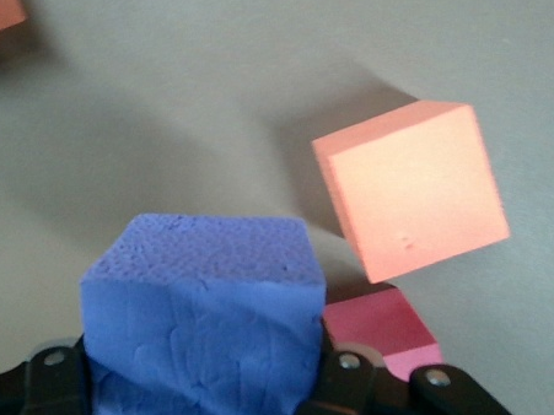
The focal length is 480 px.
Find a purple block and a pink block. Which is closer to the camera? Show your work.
Purple block: at (204, 306), depth ~ 11.1 cm
Pink block: at (381, 321), depth ~ 23.5 cm
Depths: 11.1 < 23.5
Closer: purple block
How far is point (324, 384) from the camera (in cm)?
10.4
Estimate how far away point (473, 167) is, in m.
0.195
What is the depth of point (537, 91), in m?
0.250
